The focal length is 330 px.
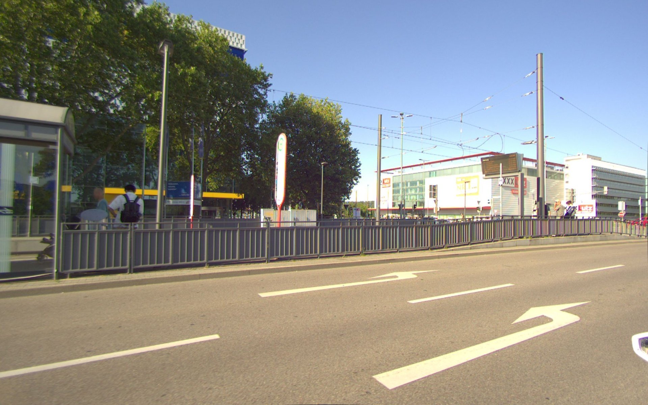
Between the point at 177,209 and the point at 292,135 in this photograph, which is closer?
the point at 292,135

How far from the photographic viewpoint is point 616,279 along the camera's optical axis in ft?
24.5

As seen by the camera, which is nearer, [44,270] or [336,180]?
[44,270]

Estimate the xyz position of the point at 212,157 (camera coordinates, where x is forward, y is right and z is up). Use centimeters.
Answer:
(3693, -1268, 506)

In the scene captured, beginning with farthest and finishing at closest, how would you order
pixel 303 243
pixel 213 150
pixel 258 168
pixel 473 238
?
pixel 213 150
pixel 258 168
pixel 473 238
pixel 303 243

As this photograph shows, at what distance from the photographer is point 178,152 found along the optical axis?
36403 mm

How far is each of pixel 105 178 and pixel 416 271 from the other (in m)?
52.3

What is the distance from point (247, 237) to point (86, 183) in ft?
164

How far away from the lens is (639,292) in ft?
20.8

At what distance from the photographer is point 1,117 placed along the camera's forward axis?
5.51 meters

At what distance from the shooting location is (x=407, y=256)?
31.6 ft

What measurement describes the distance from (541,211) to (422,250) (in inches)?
360

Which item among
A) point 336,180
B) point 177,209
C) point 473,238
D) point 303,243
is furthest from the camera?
point 177,209

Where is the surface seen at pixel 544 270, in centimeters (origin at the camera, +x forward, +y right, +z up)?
(841, 551, -160)

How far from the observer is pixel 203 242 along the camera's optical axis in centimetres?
720

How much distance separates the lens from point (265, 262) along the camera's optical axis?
25.5 feet

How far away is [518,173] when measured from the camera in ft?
47.1

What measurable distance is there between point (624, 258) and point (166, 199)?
31.8 meters

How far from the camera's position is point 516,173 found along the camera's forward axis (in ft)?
47.0

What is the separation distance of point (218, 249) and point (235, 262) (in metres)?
0.54

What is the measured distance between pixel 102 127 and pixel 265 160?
1531 centimetres

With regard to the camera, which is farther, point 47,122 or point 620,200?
point 620,200

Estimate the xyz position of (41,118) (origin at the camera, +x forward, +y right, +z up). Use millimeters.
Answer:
(5884, -5042, 1462)
